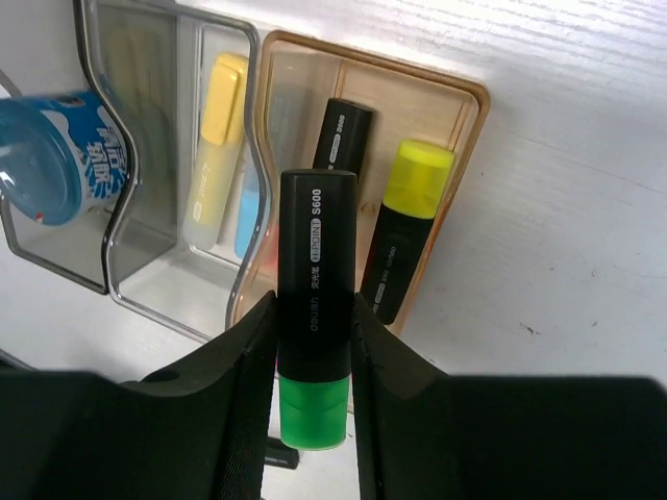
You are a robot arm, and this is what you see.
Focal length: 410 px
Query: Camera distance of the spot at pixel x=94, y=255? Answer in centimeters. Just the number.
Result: 28.9
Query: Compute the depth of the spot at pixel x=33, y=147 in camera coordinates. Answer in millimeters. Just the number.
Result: 195
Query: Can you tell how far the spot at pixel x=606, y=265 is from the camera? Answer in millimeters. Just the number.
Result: 194
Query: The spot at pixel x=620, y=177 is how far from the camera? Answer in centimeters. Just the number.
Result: 17.6
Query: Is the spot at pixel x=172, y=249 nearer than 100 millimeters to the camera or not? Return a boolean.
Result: False
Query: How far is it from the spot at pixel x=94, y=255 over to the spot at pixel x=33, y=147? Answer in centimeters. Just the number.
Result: 11.1
